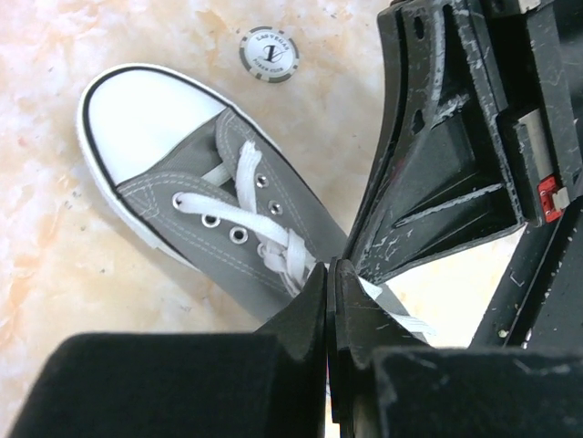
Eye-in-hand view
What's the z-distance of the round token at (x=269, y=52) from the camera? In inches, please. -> 10.6 in
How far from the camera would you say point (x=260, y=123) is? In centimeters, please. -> 26.3 cm
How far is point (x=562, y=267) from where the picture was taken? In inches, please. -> 11.8 in
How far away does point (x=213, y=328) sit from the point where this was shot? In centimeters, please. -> 23.8 cm
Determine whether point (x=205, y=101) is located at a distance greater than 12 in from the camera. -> no
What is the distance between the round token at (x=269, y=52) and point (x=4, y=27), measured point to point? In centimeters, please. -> 14.9 cm
